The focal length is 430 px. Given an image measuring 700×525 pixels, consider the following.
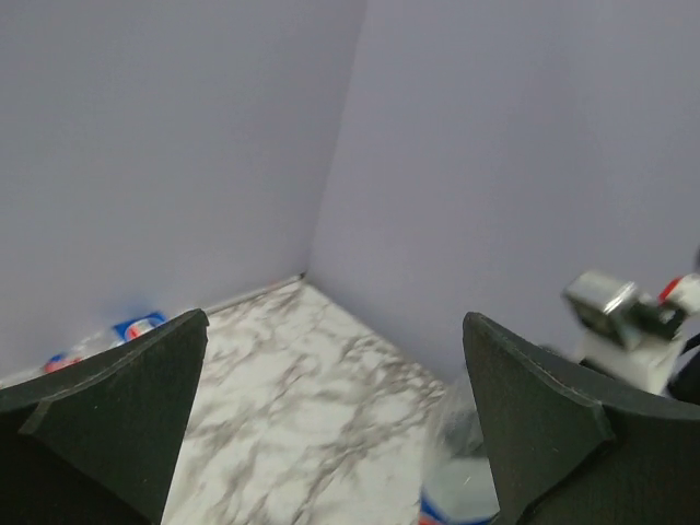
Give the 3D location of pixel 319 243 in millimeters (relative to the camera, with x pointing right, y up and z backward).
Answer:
(-79, 58, -1012)

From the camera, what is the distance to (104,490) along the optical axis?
0.088m

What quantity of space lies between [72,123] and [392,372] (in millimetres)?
639

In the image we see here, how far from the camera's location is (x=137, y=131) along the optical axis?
1.871 ft

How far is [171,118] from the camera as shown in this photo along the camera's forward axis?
59.6 centimetres

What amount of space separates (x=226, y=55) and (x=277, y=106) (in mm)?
131

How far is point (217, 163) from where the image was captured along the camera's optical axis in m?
0.694

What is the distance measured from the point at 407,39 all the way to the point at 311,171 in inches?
11.90

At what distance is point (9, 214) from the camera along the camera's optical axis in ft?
1.670

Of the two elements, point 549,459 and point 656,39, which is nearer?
point 549,459

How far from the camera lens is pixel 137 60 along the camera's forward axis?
52.4cm

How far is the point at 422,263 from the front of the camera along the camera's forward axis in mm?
844

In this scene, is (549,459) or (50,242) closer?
(549,459)

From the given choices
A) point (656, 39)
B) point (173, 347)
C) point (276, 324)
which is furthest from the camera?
point (276, 324)

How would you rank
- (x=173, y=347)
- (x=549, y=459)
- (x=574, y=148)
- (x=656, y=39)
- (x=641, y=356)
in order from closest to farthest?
(x=549, y=459)
(x=173, y=347)
(x=641, y=356)
(x=656, y=39)
(x=574, y=148)

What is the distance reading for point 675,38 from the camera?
51.9cm

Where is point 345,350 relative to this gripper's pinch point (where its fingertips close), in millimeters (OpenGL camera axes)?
(-10, -143, -693)

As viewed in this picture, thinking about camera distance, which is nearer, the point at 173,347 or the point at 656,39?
the point at 173,347

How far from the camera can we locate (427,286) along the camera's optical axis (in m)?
0.850

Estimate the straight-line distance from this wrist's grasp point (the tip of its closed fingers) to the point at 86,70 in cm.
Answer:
51.8

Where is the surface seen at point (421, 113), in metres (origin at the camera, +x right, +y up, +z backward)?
(0.121, 0.275, -0.759)

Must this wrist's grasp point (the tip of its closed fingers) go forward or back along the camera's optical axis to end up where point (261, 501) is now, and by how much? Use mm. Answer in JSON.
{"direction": "forward", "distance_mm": 402}

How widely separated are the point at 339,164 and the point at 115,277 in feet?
1.578

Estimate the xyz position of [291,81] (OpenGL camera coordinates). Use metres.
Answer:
(-0.105, 0.315, -0.722)

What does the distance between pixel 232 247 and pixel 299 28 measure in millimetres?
400

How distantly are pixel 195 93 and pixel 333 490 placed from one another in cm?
58.8

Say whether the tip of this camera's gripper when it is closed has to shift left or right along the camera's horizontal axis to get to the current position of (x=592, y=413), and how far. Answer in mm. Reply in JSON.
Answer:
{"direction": "right", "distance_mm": 46}
